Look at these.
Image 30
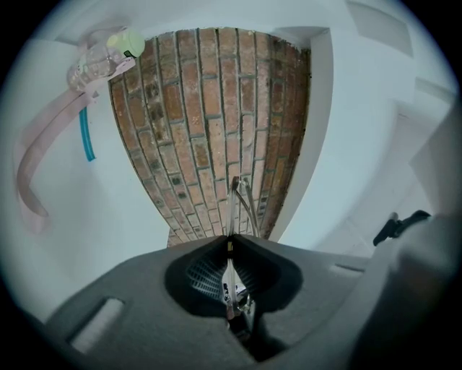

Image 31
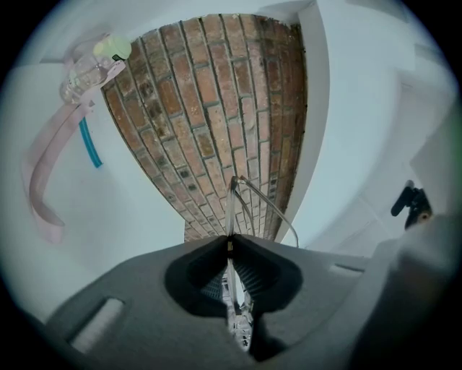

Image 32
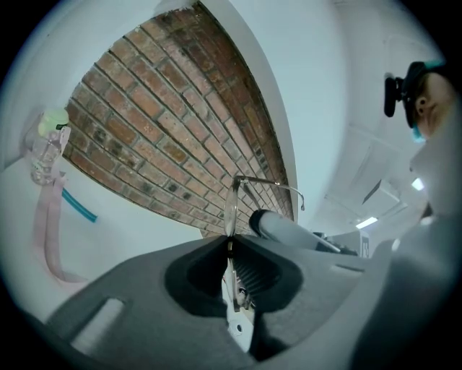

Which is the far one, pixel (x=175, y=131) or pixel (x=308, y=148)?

pixel (x=308, y=148)

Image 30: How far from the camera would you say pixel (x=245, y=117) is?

about 336 millimeters

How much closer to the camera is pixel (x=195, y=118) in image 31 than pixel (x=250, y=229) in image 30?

479 millimeters

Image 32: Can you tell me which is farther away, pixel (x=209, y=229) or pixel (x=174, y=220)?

pixel (x=209, y=229)

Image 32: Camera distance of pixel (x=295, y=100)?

about 326 millimeters

